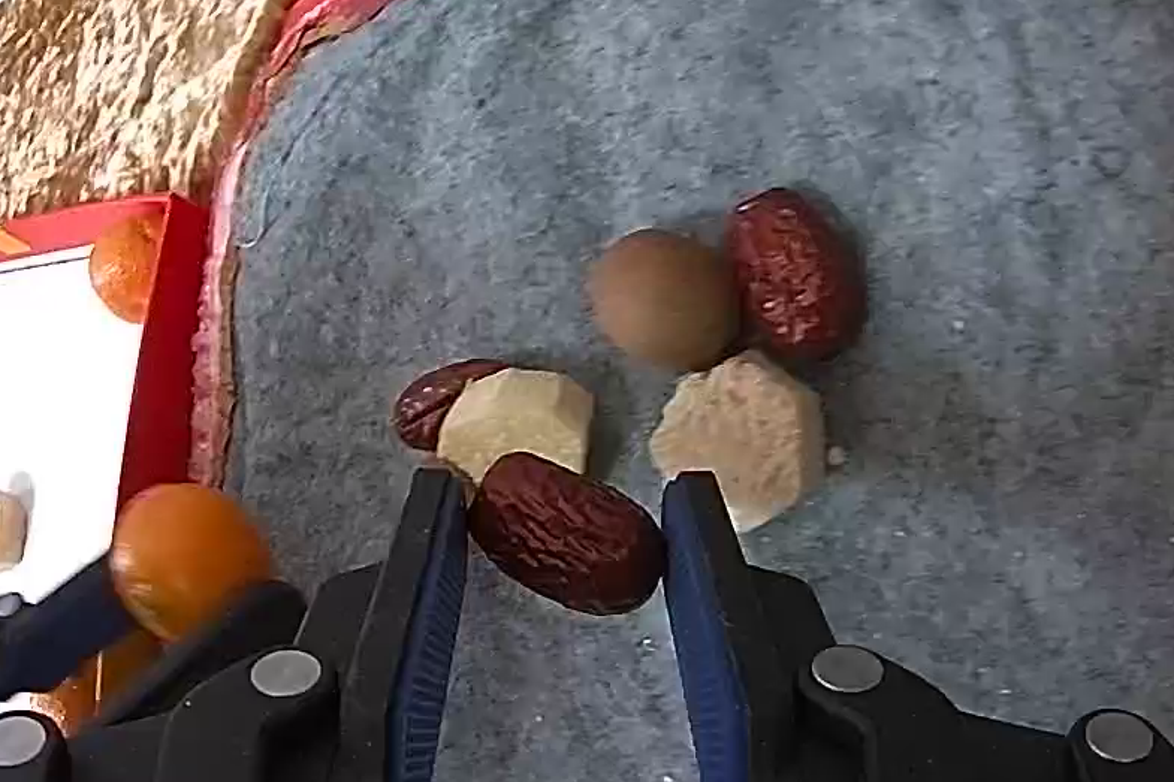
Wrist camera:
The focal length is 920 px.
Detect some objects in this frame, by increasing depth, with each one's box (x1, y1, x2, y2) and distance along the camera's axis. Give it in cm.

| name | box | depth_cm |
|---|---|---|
| brown round nut | [468, 453, 666, 615] | 11.5 |
| pale yellow chunk | [649, 351, 826, 531] | 14.4 |
| brown round nut | [727, 187, 866, 360] | 14.5 |
| brown round nut | [586, 229, 740, 372] | 15.2 |
| pale yellow chunk | [437, 368, 594, 483] | 16.0 |
| brown round nut | [392, 359, 507, 453] | 18.3 |
| orange fruit | [88, 211, 160, 323] | 23.7 |

